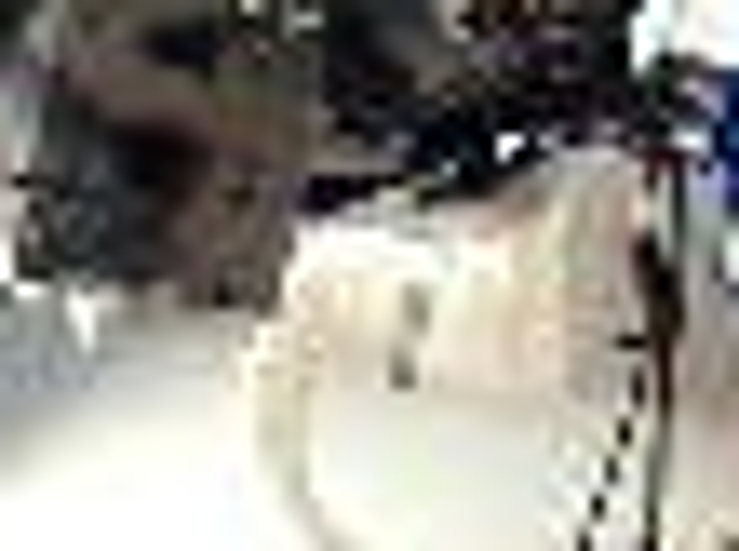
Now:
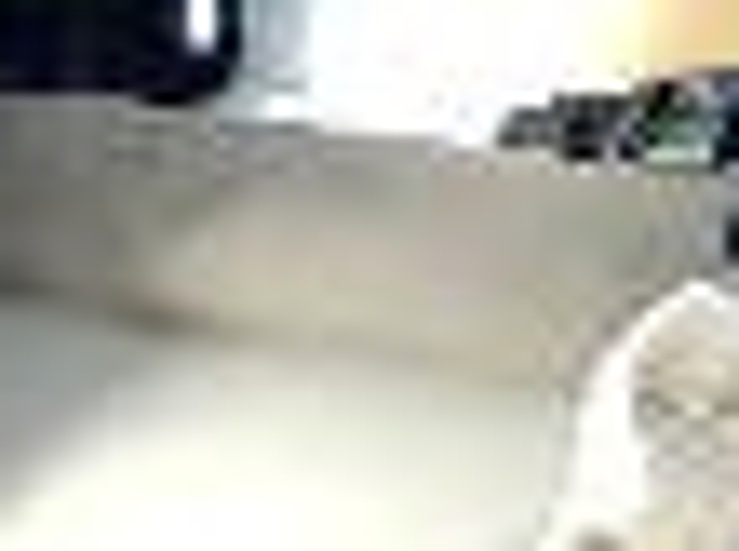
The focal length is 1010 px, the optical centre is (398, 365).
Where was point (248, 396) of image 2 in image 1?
[240, 388]
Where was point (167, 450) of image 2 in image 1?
[155, 437]
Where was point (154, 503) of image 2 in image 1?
[140, 491]
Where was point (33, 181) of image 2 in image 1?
hidden
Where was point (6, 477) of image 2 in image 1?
out of view
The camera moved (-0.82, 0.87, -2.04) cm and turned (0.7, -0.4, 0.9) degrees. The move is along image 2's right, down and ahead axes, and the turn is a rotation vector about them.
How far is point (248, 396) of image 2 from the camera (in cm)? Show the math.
Match in image 1: (240, 388)
Lens distortion: small
With the camera's turn undone = (240, 388) rotated by (-0.7, 0.4, -0.9) degrees = (248, 403)
Parallax in y = 403 − 396 = 7 px, too small to triangulate
Depth ≈ 298.4 cm
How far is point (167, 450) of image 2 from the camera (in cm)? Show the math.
Match in image 1: (155, 437)
Lens distortion: small
With the camera's turn undone = (155, 437) rotated by (-0.7, 0.4, -0.9) degrees = (163, 453)
Parallax in x = 163 − 167 = -4 px, too small to triangulate
Depth ≈ 288.2 cm
